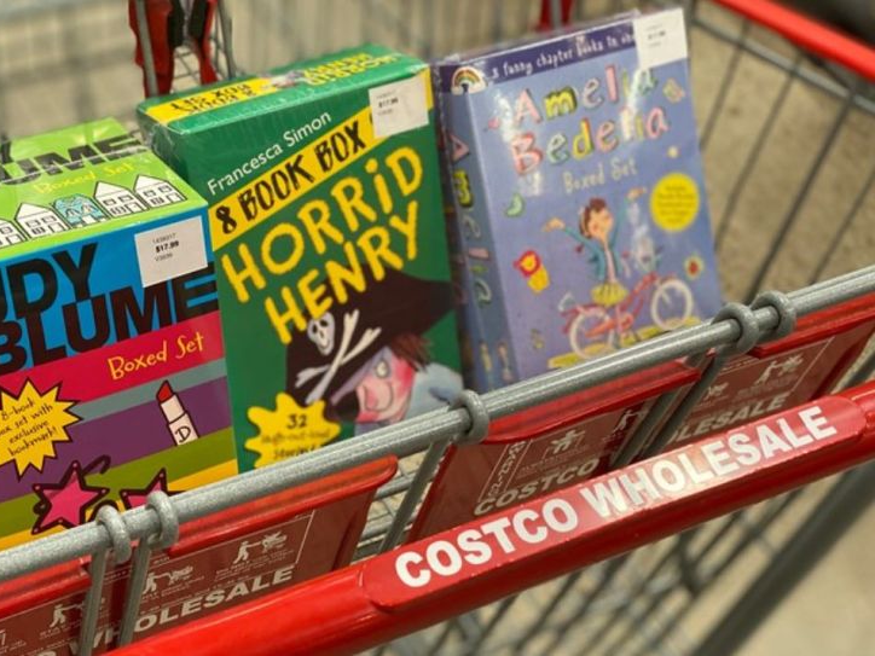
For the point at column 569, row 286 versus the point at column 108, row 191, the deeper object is the point at column 569, row 286.
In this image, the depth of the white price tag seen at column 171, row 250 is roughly 84.3 cm.
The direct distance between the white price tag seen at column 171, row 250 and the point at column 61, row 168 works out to 7.3 cm.
